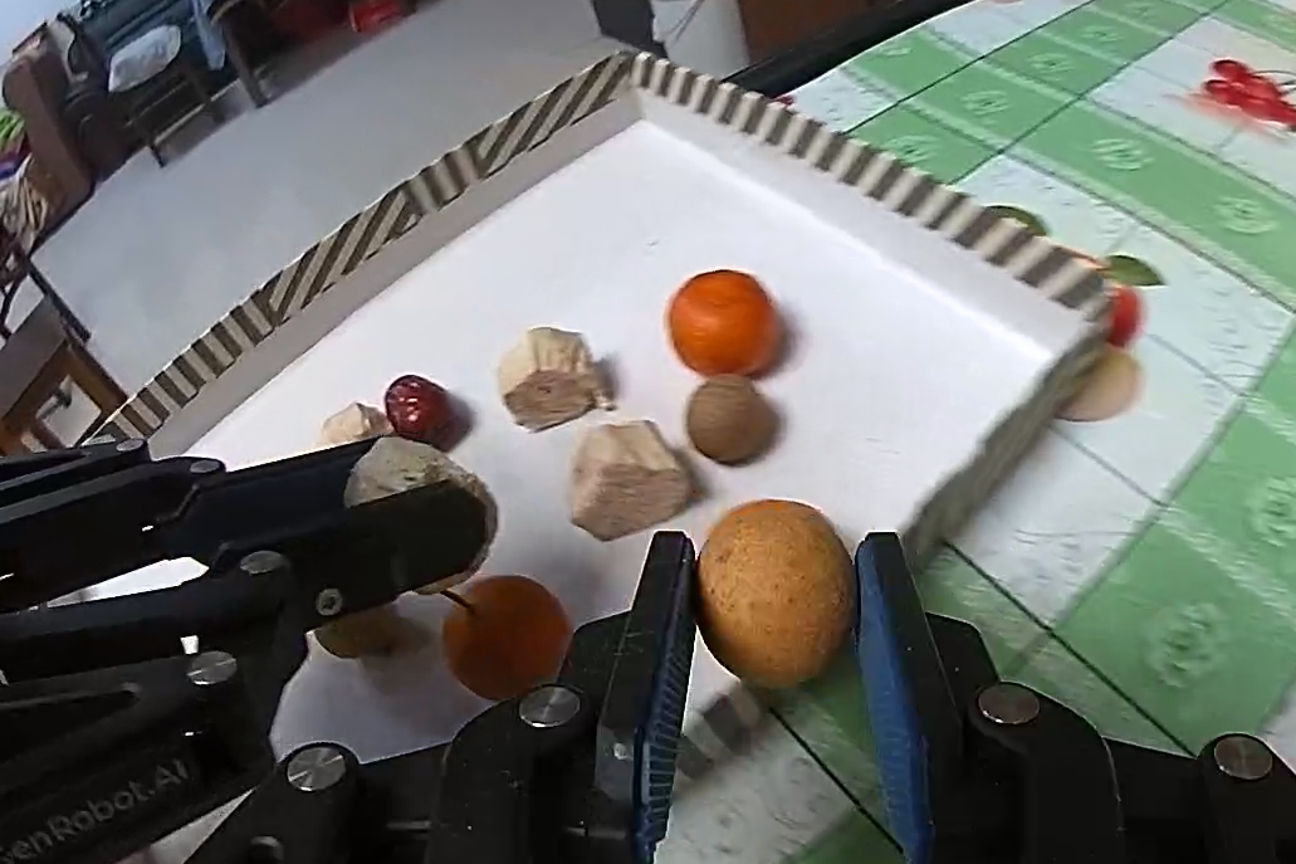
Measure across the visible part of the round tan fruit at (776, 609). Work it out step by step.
Real size ≈ 2.9 cm
Edges: (776, 499), (776, 692)
Size in pixels = 692 − 499 = 193 px
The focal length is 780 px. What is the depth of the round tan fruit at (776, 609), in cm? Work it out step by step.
Distance from the camera = focal length × real size / size in pixels = 780 × 2.9 / 193 = 11.7 cm
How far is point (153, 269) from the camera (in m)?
2.101
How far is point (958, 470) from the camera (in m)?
0.162
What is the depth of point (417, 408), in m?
0.222
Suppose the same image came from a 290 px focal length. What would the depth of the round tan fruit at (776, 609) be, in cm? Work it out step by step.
Distance from the camera = focal length × real size / size in pixels = 290 × 2.9 / 193 = 4.4 cm
